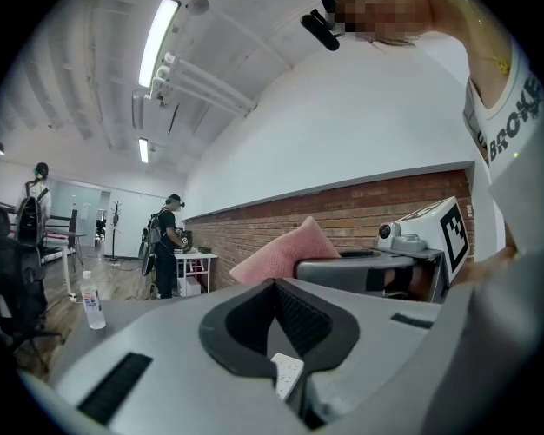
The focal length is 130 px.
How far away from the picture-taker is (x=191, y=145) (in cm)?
280.1

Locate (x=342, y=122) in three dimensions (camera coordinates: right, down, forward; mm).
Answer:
(472, -628, 692)

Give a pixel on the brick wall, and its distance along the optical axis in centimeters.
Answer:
(375, 207), 64.8 centimeters

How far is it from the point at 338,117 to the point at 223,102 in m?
1.598

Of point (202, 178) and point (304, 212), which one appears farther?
point (202, 178)

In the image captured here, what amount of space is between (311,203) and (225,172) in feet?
4.655

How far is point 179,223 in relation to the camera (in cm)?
399.6

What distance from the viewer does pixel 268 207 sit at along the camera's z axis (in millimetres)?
1286

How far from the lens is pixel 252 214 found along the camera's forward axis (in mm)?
1456

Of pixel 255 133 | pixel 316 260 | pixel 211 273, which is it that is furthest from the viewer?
pixel 211 273

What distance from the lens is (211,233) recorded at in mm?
2247

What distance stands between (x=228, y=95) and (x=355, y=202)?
2010 mm

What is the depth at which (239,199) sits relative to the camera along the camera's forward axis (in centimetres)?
143.4

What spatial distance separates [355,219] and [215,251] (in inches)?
79.46

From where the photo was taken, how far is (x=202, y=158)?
296.1 cm

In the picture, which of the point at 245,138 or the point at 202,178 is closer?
the point at 245,138

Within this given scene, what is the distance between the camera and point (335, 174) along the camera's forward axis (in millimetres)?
721

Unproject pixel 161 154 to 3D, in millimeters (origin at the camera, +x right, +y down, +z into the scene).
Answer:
(-3316, -1859, 2985)
